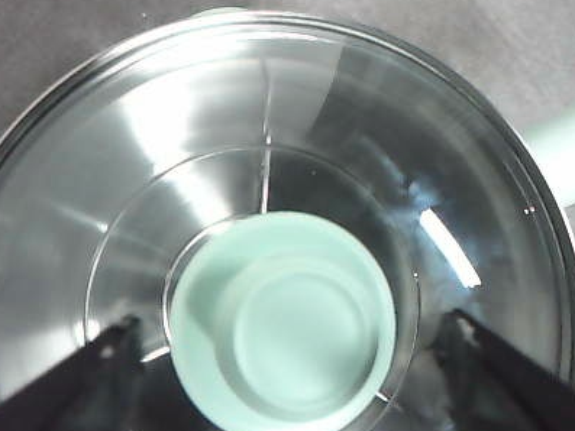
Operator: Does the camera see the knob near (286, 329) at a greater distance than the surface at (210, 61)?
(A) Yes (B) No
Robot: (B)
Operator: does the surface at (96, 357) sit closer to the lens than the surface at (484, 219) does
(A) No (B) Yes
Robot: (B)
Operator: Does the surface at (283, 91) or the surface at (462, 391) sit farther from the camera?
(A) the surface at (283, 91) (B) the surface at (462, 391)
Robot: (A)
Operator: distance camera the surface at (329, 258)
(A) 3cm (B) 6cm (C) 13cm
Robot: (C)
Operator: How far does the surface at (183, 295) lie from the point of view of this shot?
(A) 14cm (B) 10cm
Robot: (A)
